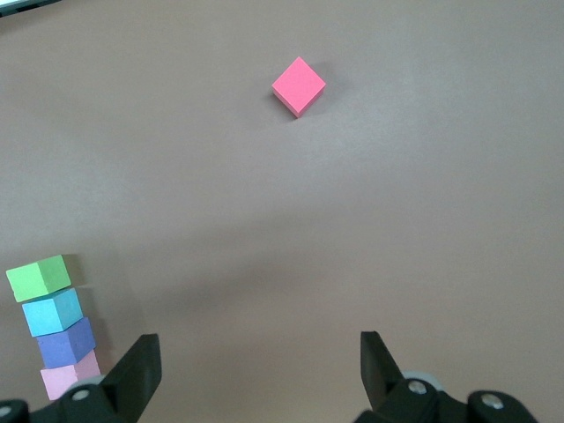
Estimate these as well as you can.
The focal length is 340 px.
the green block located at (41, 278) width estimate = 5.7 centimetres
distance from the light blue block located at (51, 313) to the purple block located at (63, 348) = 6.6 centimetres
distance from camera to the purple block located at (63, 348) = 58.7 centimetres
